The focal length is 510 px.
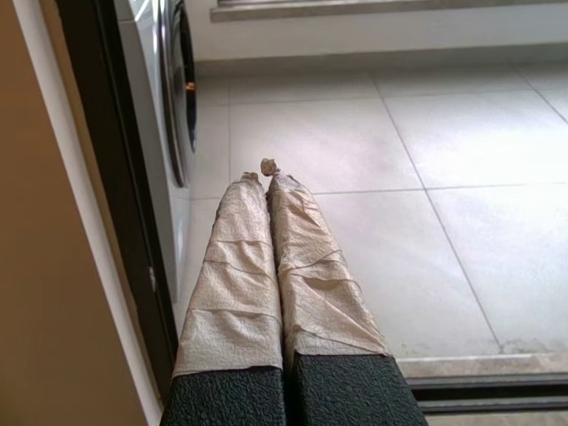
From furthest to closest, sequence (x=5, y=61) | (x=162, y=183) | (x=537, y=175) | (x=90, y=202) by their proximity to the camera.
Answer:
(x=537, y=175), (x=162, y=183), (x=90, y=202), (x=5, y=61)

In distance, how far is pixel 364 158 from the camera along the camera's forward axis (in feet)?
5.616

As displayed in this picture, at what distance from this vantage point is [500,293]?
1.311m

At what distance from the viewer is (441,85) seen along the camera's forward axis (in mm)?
2034

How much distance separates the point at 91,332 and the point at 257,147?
1.179m

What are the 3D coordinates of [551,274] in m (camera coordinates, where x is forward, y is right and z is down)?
(1.361, 0.661, 0.154)

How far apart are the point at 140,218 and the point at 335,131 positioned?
1.270m

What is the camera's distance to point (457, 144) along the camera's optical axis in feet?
5.788

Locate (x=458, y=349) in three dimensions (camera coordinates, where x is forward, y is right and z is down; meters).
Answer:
(1.190, 0.384, 0.306)

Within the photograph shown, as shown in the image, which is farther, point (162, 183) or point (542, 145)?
point (542, 145)

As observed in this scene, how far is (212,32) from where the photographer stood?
2058 millimetres

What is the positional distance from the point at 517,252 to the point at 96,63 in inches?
49.08

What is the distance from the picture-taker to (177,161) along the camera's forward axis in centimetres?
106.1

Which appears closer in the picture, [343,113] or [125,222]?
[125,222]

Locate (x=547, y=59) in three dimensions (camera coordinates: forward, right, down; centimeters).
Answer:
(217.0, 103.3, -61.0)

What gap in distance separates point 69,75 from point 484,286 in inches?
45.08

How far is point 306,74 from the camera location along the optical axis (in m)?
2.098

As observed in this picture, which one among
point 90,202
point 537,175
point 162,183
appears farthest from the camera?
point 537,175

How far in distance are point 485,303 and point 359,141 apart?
0.709 m

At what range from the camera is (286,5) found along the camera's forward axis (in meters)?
2.040

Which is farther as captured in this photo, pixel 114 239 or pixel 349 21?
pixel 349 21

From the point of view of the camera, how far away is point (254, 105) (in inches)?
76.43
